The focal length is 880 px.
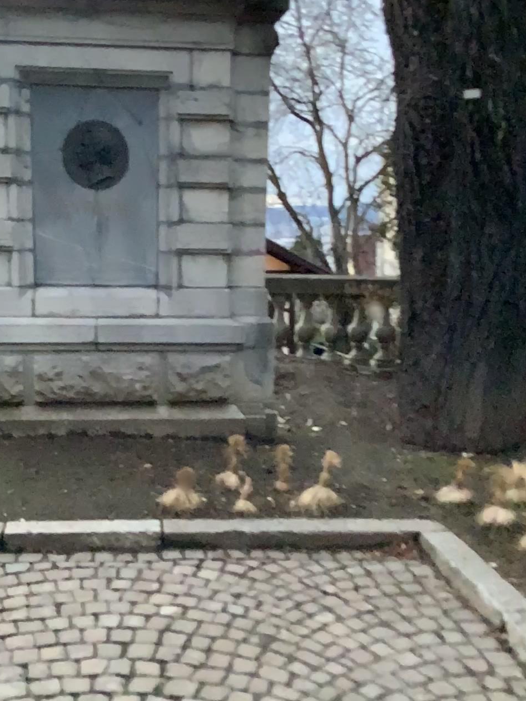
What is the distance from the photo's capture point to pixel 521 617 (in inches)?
128

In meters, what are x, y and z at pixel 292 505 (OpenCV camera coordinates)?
(0.14, 0.78, 4.44)

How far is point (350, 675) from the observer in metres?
3.00

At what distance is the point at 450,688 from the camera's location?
9.75 ft

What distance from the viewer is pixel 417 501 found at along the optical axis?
447 centimetres

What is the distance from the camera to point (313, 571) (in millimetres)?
3854

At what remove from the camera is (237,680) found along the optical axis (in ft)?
9.52

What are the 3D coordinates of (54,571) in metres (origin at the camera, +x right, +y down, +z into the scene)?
(-0.89, 0.95, 3.70)

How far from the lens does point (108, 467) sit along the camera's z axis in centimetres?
475

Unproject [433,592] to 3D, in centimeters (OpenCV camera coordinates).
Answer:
(71, 101, 371)

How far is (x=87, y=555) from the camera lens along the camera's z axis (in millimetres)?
3892

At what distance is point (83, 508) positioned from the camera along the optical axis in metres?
4.27
